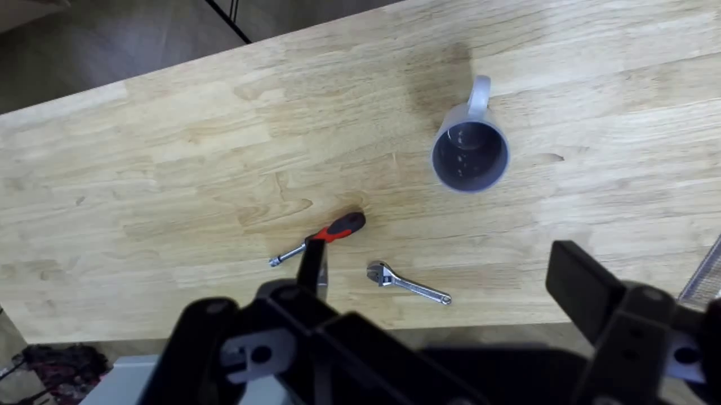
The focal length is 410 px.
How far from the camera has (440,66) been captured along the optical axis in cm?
53.5

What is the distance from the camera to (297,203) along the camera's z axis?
0.671 meters

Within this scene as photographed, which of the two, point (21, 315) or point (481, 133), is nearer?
point (481, 133)

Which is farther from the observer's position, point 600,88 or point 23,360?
point 23,360

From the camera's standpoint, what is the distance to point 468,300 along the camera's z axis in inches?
26.83

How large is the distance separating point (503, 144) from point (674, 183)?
264mm

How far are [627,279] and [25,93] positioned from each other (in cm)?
201.6

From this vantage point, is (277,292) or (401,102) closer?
(277,292)

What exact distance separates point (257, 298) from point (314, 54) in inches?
19.73

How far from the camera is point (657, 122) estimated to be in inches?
20.00

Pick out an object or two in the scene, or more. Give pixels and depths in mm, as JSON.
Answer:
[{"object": "cup", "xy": [459, 118], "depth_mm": 440}, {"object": "wrench", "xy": [410, 283], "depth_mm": 685}]

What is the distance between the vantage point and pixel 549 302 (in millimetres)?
650

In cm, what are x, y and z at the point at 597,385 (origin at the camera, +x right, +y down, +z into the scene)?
(4.2, 3.2, 7.4)

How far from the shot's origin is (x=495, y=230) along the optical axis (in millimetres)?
617

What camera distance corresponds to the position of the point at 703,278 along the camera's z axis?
57.5 centimetres

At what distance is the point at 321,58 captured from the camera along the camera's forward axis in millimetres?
564

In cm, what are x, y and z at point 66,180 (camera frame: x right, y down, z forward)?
(-54.6, -4.5, 76.2)

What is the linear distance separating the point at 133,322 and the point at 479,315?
72.0cm
